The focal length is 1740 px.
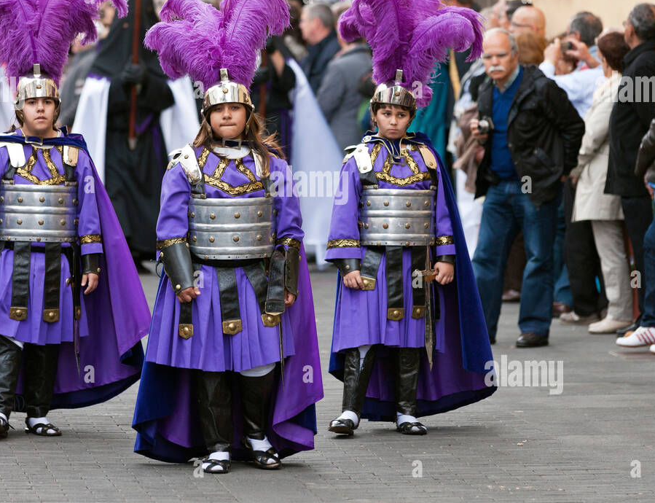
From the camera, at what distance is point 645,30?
10.7 m

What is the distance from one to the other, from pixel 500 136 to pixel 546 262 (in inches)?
32.8

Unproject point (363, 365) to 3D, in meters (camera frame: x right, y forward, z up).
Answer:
(0.17, 7.90, -0.52)

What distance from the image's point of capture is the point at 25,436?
7.84 m

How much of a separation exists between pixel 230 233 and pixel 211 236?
8 cm

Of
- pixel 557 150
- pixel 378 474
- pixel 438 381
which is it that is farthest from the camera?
pixel 557 150

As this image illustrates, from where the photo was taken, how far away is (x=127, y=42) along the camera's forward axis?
15.1 meters

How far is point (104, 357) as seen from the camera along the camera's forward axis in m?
8.03

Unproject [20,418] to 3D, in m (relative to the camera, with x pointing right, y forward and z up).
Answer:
(-1.49, 8.45, -0.81)

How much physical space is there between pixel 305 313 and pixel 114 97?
8085 millimetres

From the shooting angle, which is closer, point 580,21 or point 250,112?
point 250,112

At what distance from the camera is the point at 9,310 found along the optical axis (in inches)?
304

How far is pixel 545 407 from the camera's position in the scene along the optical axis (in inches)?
342

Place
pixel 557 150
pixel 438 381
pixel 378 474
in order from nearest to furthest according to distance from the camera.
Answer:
pixel 378 474, pixel 438 381, pixel 557 150

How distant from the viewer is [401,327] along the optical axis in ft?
26.0

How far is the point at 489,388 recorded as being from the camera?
8154 mm

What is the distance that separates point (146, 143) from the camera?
49.8 ft

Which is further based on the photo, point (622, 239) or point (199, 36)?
point (622, 239)

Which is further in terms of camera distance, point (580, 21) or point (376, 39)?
point (580, 21)

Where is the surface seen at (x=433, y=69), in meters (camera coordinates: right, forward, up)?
(0.50, 8.27, 0.87)

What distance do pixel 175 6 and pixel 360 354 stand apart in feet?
5.89

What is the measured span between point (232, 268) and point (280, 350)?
384mm

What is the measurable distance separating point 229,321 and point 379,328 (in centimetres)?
120
